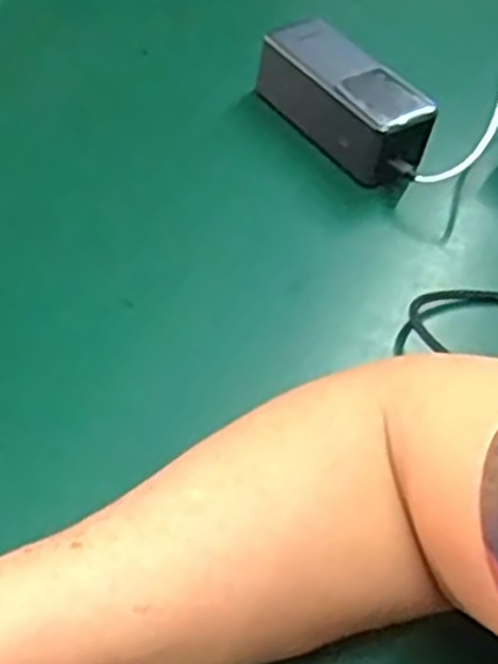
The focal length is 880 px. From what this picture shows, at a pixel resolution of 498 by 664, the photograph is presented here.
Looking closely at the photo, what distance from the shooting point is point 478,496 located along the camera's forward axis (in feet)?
1.069

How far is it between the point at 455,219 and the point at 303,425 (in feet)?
0.915

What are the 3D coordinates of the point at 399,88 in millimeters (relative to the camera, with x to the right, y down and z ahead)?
(104, -169, 610)

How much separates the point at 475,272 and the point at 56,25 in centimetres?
39.0

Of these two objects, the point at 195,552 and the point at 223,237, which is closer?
the point at 195,552

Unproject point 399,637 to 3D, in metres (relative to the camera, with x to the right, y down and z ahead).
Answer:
(0.064, 0.131, 0.396)

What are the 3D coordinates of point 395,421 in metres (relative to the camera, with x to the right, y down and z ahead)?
(0.060, 0.036, 0.377)

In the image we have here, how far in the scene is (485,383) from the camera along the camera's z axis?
1.229 feet

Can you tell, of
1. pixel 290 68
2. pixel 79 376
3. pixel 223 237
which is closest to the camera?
pixel 79 376

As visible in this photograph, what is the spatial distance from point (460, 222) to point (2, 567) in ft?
1.287

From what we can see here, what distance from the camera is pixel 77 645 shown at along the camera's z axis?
32.6cm

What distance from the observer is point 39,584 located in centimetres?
32.9

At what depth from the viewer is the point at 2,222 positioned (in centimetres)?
55.2

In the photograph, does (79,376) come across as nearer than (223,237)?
Yes

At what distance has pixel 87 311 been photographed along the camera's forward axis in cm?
49.7

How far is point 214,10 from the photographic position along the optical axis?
74.7cm

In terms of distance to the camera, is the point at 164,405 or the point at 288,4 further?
the point at 288,4

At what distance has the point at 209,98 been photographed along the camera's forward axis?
0.668 metres

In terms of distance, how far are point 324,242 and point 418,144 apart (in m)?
0.096

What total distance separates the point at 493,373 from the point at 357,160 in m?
0.263

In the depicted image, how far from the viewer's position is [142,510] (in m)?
0.355

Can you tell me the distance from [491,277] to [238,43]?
0.299m

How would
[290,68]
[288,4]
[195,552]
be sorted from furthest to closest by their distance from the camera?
[288,4] → [290,68] → [195,552]
